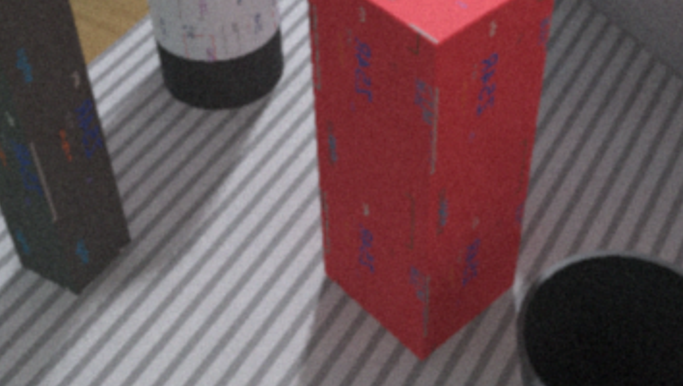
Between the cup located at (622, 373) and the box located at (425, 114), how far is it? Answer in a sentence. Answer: They're about 17.6 cm apart.
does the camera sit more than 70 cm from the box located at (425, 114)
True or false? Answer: False.
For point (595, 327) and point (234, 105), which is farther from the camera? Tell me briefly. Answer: Point (234, 105), I'd say.
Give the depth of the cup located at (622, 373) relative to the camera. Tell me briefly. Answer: About 48.3 cm from the camera.
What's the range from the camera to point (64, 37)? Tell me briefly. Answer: 45.2 cm or so.
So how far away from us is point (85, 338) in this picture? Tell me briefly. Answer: Approximately 52.6 cm.
